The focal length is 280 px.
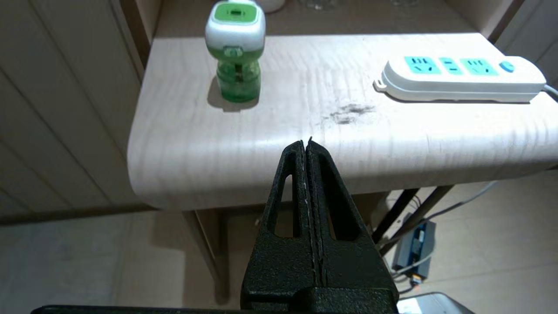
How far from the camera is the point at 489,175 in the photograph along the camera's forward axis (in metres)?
0.316

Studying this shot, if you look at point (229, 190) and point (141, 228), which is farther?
point (141, 228)

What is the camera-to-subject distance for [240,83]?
0.280 metres

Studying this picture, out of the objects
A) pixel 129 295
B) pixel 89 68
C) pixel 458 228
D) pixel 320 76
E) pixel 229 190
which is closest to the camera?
pixel 229 190

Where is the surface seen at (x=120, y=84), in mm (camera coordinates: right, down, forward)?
(-355, -172, 635)

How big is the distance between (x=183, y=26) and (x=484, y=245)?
46.12 inches

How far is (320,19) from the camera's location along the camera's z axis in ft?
1.377

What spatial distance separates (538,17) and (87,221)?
1.436 meters

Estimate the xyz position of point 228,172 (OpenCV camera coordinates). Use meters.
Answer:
(-0.046, 0.010, 0.262)

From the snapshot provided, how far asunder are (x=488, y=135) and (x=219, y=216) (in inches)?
34.90

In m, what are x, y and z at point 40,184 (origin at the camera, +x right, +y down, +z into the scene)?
(-0.746, 0.071, 0.885)

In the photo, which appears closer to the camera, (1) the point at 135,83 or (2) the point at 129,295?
(1) the point at 135,83

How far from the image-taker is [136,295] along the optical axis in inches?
34.80

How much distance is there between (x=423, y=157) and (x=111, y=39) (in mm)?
589

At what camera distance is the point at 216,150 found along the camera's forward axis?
0.262 metres

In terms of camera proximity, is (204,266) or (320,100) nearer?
(320,100)

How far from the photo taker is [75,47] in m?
0.554

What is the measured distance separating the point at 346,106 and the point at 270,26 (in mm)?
186

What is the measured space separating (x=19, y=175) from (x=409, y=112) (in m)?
1.059

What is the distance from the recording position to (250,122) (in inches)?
11.06

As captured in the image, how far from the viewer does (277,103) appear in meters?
0.299

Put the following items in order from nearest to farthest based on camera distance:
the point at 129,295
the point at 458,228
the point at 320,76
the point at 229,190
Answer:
the point at 229,190, the point at 320,76, the point at 129,295, the point at 458,228

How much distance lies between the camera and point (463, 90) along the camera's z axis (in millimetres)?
301
